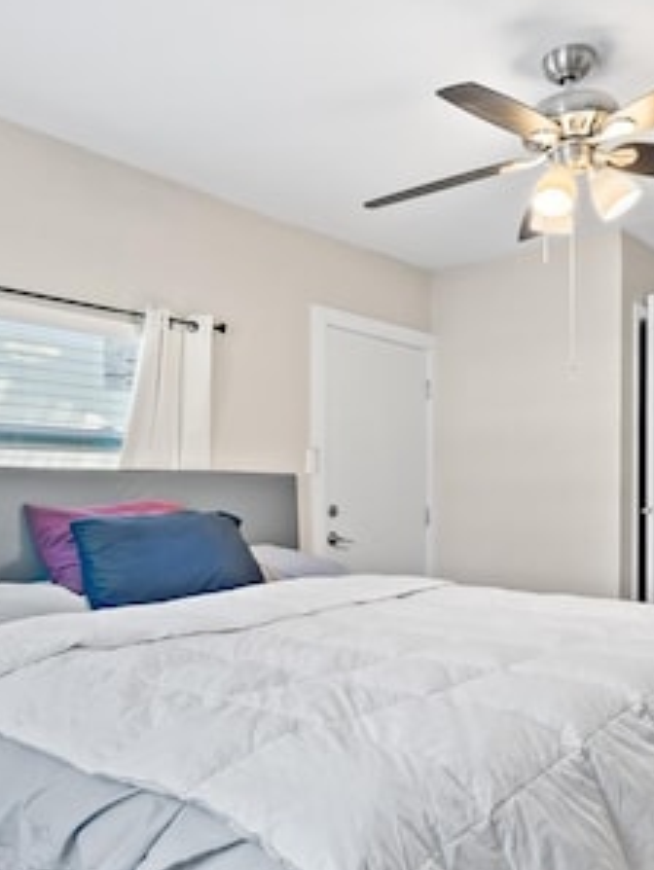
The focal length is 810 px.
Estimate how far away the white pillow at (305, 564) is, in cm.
318.2
